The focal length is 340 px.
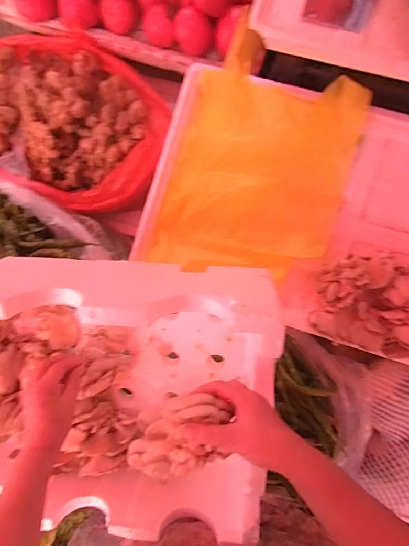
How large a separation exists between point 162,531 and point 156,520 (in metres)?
0.018

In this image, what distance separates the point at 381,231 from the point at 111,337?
546mm

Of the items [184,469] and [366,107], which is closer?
[184,469]

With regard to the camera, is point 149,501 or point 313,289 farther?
point 313,289

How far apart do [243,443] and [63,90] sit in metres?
0.730

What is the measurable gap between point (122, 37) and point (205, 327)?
2.108 feet

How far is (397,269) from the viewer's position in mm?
621

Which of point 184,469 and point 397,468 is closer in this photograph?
point 184,469

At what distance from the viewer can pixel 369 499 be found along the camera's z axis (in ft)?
1.058

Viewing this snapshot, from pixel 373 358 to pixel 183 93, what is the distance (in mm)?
661

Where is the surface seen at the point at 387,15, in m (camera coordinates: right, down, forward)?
(0.289, -0.406, 0.555)

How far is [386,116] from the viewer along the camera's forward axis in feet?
2.159

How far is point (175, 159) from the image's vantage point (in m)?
0.701

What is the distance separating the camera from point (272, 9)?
22.50 inches

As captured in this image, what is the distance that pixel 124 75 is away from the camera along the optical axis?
2.410ft

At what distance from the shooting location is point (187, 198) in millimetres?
715

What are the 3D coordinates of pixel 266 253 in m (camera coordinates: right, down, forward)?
(0.130, -0.041, 0.726)

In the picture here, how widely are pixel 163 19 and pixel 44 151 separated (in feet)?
1.180

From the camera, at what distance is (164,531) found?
0.552m

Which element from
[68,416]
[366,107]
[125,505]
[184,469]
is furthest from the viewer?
[366,107]

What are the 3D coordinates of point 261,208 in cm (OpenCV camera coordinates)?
(12.0, -13.5, 72.5)

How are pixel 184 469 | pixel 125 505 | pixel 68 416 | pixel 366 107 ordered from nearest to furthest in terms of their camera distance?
pixel 184 469 < pixel 68 416 < pixel 125 505 < pixel 366 107

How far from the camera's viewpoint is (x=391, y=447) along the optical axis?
683 mm
